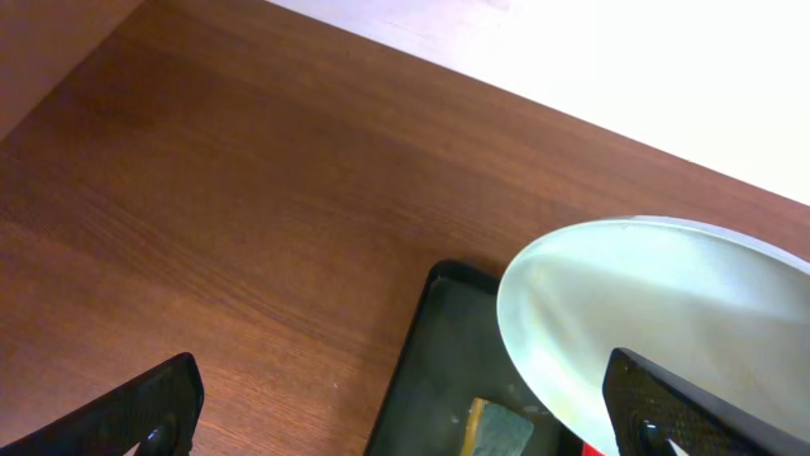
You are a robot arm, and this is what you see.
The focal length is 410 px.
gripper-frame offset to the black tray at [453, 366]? 4.8 centimeters to the right; 24.1 centimeters down; 24.6 centimeters forward
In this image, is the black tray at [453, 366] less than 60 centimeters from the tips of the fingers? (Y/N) Y
